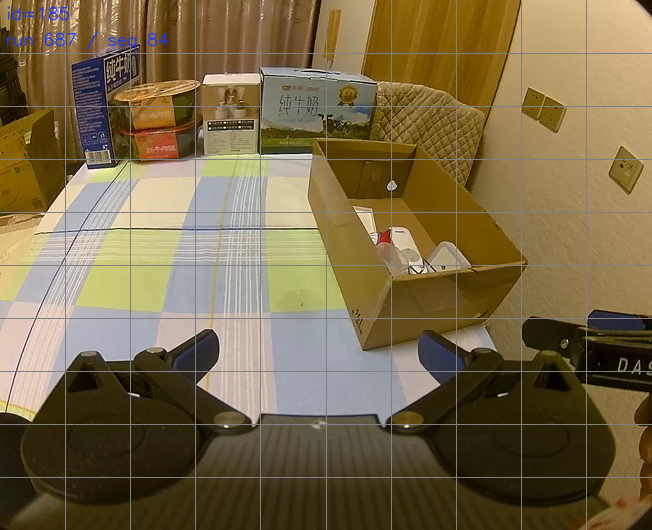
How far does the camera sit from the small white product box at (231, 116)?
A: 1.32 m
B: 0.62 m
B: 0.62 m
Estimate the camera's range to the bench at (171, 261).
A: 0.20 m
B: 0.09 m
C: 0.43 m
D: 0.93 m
C: 0.43 m
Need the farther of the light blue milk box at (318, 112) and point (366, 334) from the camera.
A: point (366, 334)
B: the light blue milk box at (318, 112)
B: the light blue milk box at (318, 112)
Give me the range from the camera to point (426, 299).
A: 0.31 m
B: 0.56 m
A: 0.31 m
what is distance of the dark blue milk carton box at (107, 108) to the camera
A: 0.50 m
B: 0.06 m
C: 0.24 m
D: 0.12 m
A: 0.50 m
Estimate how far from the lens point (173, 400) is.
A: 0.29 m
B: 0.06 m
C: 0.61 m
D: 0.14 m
B: 0.06 m
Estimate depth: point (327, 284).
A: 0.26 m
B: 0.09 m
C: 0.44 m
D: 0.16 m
C: 0.44 m
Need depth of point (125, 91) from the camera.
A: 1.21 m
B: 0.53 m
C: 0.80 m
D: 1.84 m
B: 0.53 m
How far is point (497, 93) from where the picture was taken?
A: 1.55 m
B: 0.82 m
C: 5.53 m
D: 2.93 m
B: 0.82 m
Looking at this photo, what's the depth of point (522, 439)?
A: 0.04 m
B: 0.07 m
A: 0.04 m
